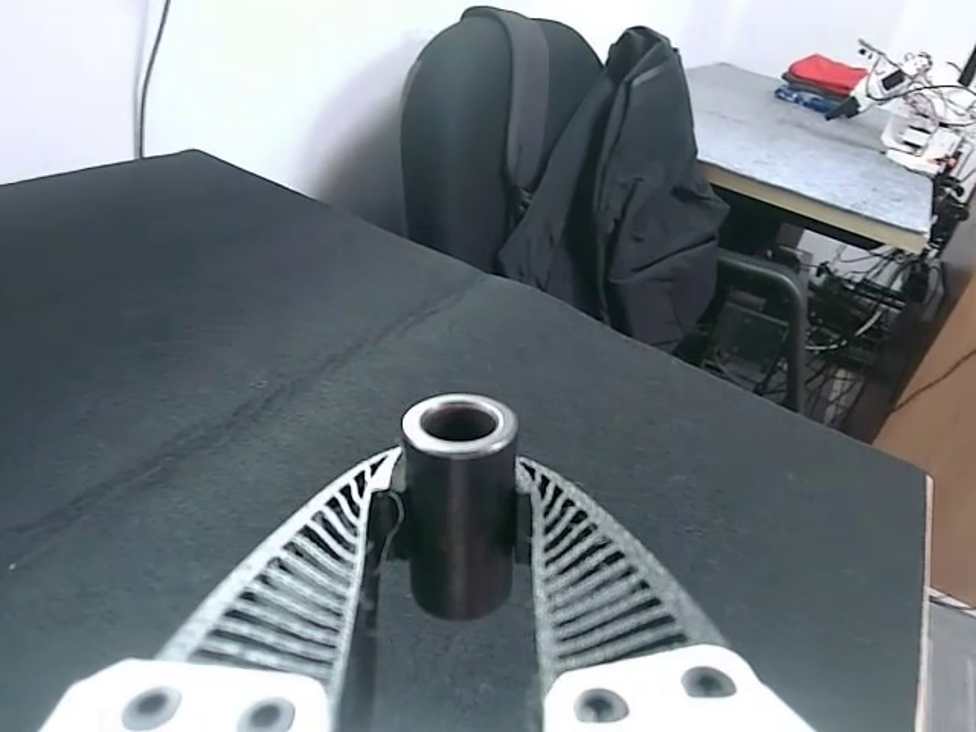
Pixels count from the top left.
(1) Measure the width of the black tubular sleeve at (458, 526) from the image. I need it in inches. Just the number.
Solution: 0.8
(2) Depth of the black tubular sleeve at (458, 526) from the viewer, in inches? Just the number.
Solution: 4.6
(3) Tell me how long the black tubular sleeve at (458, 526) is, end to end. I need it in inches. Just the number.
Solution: 1.6
